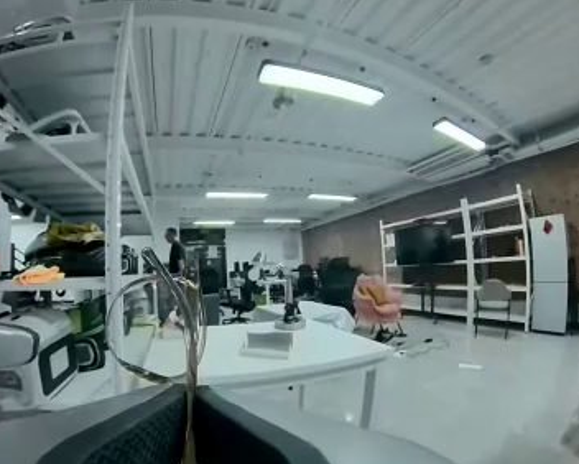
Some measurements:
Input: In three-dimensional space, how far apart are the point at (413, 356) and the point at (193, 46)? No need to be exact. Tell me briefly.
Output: Estimated: 379 cm.
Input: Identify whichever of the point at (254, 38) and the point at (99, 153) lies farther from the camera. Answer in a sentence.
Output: The point at (254, 38) is the more distant one.
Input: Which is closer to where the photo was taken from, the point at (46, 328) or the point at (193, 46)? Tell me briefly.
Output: The point at (46, 328), by the look of it.
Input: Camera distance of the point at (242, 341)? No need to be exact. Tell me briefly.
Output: 89 cm or so.
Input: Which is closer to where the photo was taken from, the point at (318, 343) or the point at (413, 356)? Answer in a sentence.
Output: The point at (318, 343) is closer.
